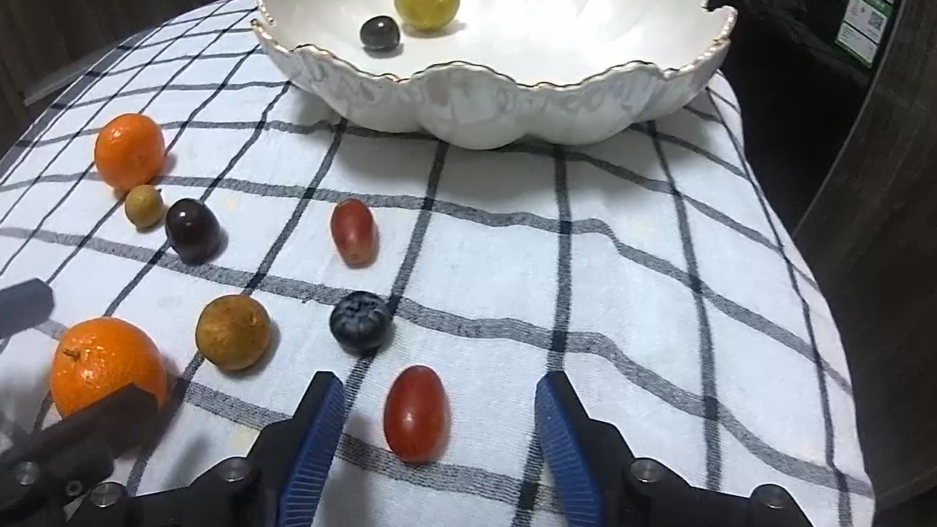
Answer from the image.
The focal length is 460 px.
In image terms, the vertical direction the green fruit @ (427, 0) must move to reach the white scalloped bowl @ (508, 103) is down.
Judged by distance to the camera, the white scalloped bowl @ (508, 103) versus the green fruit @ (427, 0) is closer.
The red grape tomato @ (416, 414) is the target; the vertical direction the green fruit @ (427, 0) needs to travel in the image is down.
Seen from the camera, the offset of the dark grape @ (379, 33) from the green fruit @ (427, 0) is 0.032 m left, 0.032 m down and 0.008 m back.
